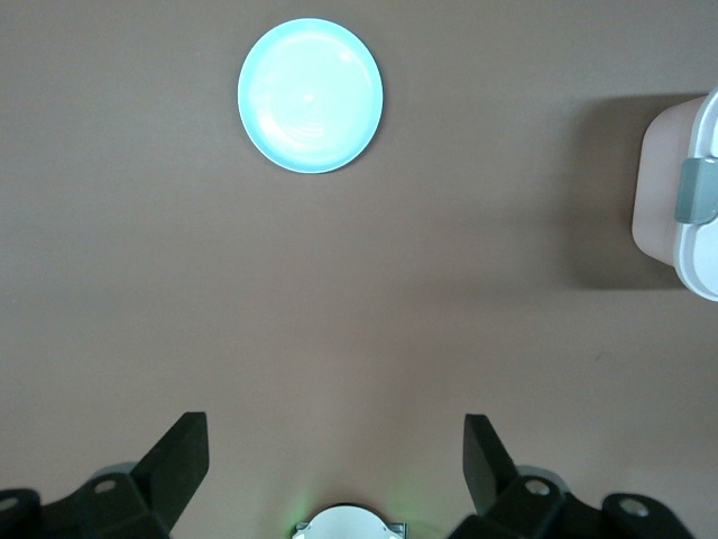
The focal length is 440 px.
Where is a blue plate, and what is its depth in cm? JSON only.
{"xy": [309, 96], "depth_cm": 55.8}
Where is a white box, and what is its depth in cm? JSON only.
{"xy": [674, 202], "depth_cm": 47.4}
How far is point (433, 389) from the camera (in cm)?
66.0
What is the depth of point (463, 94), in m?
0.557
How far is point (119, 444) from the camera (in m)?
0.705
